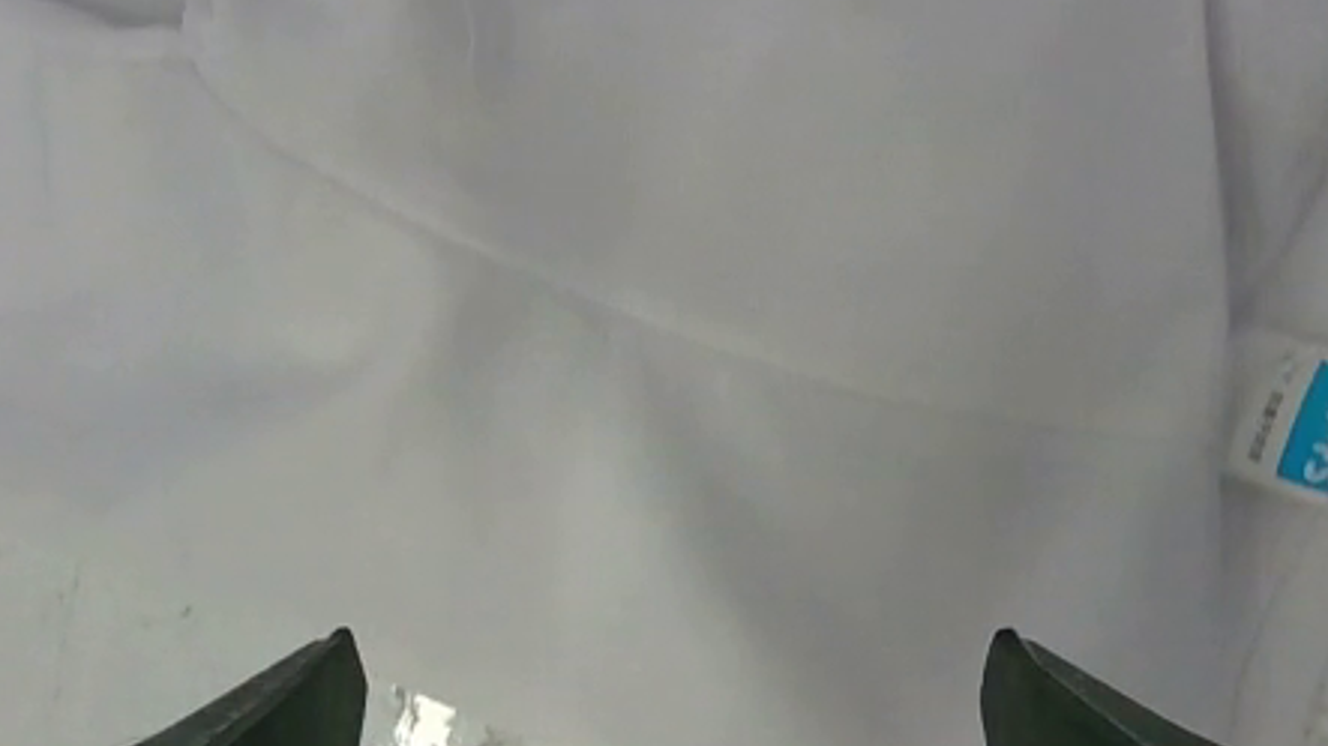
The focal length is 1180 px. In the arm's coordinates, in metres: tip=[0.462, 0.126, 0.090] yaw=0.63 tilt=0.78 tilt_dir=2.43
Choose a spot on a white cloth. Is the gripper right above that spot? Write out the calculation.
White cloth: pixel (613, 250)
Going straight down, the gripper lands at: (757, 575)
Error right in the image ≈ -0.027 m
Error up in the image ≈ 0.061 m
Image right, in the arm's axes = (cos(yaw), sin(yaw)) = (cos(0.63), sin(0.63)) = (0.808, 0.589)
Image up, in the arm's axes = (-sin(yaw), cos(yaw)) = (-0.589, 0.808)
Move = error right × image right + error up × image up = -0.027 × (0.808, 0.589) + 0.061 × (-0.589, 0.808) = (-0.058, 0.033) m
Target = tip + move = (0.462, 0.126) + (-0.058, 0.033) = (0.404, 0.159) m
Distance to move = √((-0.058)² + 0.033²) = 0.067 m
Lined up (within 0.02 m)? 0.067 ≥ 0.02, so no
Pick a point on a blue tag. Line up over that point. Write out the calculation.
Blue tag: pixel (1326, 435)
Going straight down, the gripper lands at: (757, 575)
Error right in the image ≈ 0.097 m
Error up in the image ≈ 0.027 m
Image right, in the arm's axes = (cos(yaw), sin(yaw)) = (cos(0.63), sin(0.63)) = (0.808, 0.589)
Image up, in the arm's axes = (-sin(yaw), cos(yaw)) = (-0.589, 0.808)
Move = error right × image right + error up × image up = 0.097 × (0.808, 0.589) + 0.027 × (-0.589, 0.808) = (0.062, 0.079) m
Target = tip + move = (0.462, 0.126) + (0.062, 0.079) = (0.524, 0.205) m
Distance to move = √(0.062² + 0.079²) = 0.100 m
Lined up before the move (within 0.02 m)? 0.100 ≥ 0.02, so no
